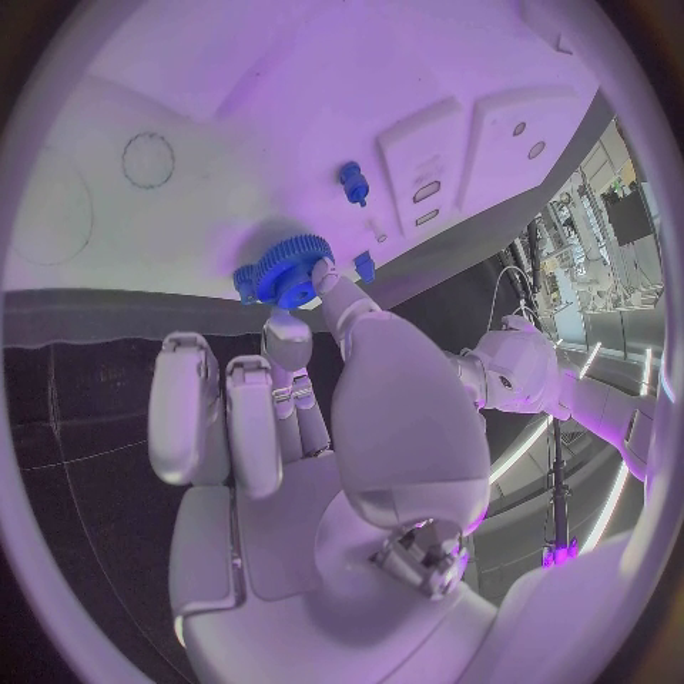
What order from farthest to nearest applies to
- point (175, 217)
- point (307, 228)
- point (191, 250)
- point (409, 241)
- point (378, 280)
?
point (378, 280)
point (409, 241)
point (307, 228)
point (191, 250)
point (175, 217)

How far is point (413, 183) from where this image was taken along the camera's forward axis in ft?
0.359

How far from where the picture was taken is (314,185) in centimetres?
9.9

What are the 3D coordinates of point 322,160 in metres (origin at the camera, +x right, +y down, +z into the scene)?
(-0.006, -0.077, 0.084)

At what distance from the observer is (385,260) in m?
0.241

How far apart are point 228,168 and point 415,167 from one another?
4.17 inches

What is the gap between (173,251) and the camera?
0.088 m

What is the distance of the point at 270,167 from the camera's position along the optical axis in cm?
7.6

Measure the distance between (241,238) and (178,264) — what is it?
4.6cm

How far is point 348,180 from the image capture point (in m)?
0.094

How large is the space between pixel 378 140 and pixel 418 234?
126 millimetres

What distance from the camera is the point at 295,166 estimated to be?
0.268 feet

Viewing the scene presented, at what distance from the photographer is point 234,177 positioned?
0.235ft

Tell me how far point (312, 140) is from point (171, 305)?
0.541 feet

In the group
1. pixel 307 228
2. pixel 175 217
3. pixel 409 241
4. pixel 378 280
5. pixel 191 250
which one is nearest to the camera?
pixel 175 217

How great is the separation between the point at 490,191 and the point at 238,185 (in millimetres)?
227

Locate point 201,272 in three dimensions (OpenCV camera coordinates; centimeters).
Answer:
(-9.9, -4.1, 12.0)

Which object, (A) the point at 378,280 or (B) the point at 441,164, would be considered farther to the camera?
(A) the point at 378,280

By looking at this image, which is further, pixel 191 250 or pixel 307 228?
pixel 307 228

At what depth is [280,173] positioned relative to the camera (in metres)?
0.082

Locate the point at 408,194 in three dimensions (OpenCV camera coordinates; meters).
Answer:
(0.053, -0.086, 0.119)
